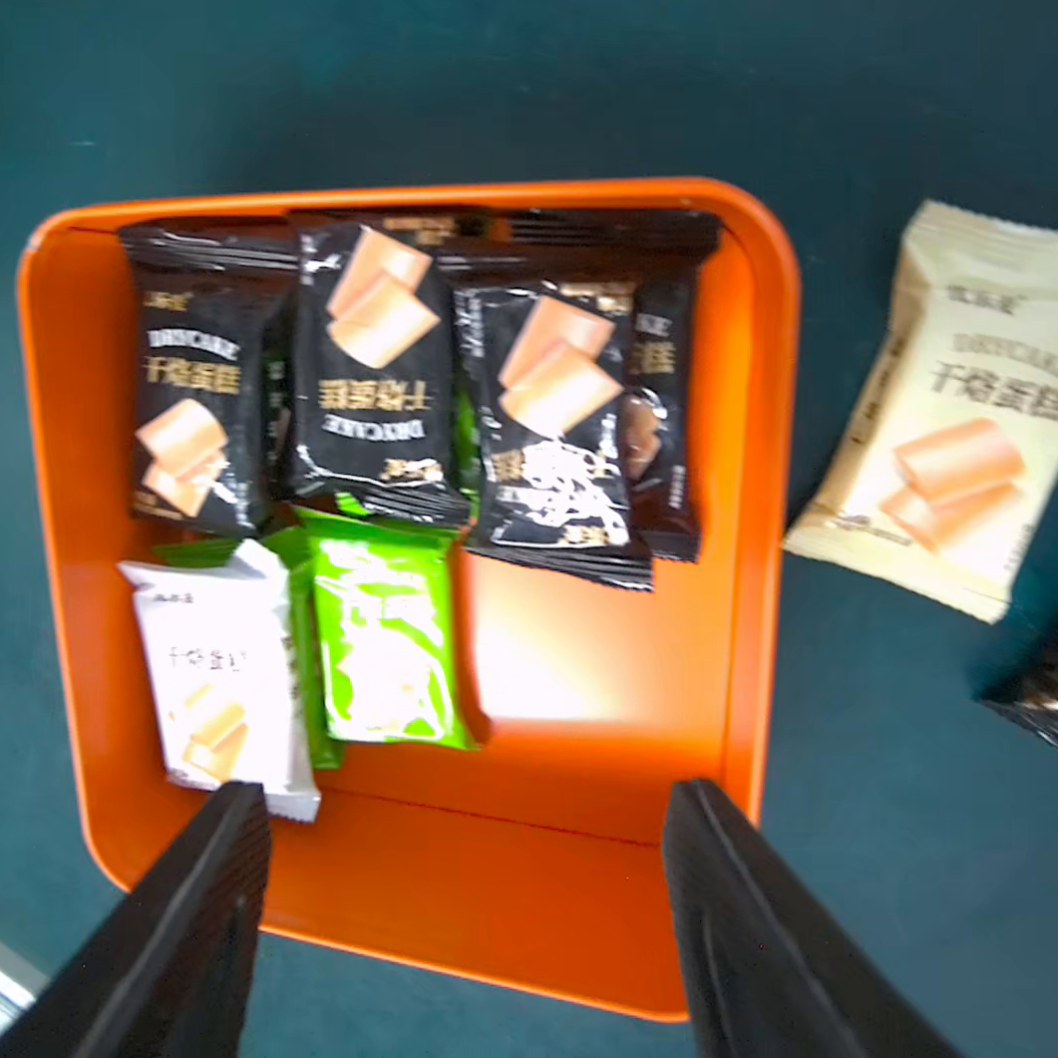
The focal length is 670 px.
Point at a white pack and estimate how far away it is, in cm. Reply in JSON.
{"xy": [216, 667], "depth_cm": 20.6}
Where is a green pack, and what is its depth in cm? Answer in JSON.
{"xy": [382, 648], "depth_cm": 21.1}
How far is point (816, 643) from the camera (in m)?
0.20
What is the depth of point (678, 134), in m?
0.19
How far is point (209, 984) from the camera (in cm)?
8.7
